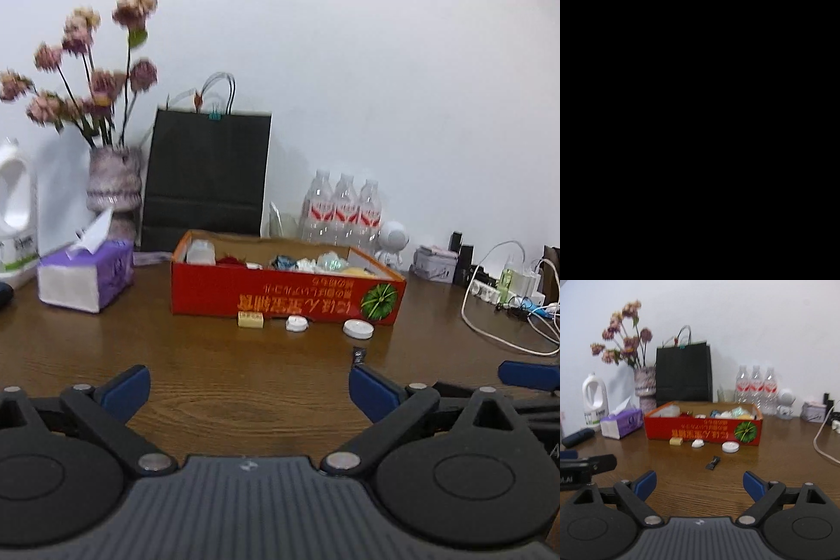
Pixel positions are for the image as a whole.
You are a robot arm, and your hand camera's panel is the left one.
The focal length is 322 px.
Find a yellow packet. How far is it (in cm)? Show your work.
Position in the image: (250, 320)
Edge pixels: (237, 319), (264, 321)
Size in pixels = sqrt((264 - 237)**2 + (321 - 319)**2) = 27 px
True size ~ 3.4 cm
Distance = focal length * true size / size in pixels = 322 * 3.4 / 27 = 40.5 cm
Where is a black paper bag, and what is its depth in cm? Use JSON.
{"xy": [208, 181], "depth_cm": 64.5}
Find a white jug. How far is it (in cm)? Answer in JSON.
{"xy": [10, 216], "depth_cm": 41.3}
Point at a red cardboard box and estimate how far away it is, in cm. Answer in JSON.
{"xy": [286, 297], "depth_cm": 42.1}
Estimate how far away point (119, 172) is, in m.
0.626
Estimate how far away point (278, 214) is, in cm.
77.5
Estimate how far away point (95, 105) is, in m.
0.496
